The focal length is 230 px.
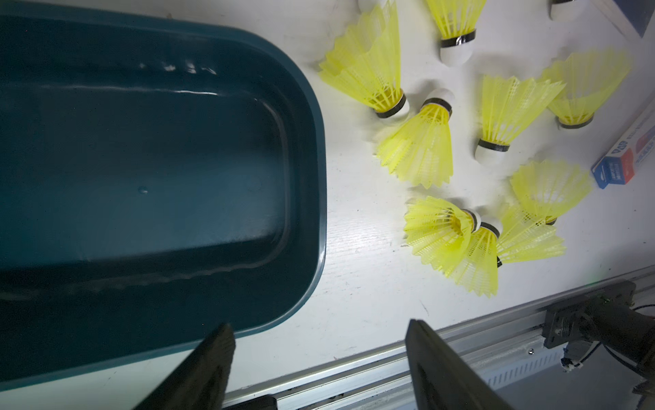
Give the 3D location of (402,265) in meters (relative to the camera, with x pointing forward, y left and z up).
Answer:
(0.252, -0.086, -0.065)

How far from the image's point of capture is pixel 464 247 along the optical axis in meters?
0.21

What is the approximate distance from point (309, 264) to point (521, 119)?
0.713ft

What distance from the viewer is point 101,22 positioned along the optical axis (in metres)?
0.09

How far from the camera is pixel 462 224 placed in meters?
0.21

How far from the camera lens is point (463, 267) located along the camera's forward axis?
22.9 centimetres

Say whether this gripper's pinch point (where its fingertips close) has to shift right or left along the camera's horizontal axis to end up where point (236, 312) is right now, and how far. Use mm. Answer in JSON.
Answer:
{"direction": "left", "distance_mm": 62}

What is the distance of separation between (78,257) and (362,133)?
23.7cm

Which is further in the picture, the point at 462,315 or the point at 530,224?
the point at 462,315

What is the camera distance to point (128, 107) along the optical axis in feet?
0.51

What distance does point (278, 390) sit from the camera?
24.5 centimetres

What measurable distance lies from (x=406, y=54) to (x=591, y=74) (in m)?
0.20

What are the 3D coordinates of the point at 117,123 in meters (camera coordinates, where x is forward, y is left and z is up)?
(0.155, 0.140, 0.050)

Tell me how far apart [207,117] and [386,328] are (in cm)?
27.1

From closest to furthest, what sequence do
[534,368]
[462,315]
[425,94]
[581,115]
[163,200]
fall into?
[163,200] < [425,94] < [581,115] < [462,315] < [534,368]

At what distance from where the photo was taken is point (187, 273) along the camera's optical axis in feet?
0.62

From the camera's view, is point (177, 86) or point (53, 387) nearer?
point (177, 86)

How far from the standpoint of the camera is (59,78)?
14.0 centimetres

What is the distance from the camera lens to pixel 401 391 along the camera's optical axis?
29.6 cm

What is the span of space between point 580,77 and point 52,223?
470mm

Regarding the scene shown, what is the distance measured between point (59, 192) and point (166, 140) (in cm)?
7.7

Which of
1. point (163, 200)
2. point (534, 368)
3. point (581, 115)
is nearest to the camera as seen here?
point (163, 200)

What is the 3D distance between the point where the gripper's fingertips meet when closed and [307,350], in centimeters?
17.9

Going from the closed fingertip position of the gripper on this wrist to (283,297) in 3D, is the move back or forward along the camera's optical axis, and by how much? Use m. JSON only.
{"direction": "forward", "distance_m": 0.072}

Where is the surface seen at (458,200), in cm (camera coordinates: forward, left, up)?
(25.1, -14.7, 0.2)

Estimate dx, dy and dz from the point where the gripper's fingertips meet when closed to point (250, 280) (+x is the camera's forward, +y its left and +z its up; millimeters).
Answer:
(92, 60, -10)

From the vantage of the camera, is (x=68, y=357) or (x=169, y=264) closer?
(x=68, y=357)
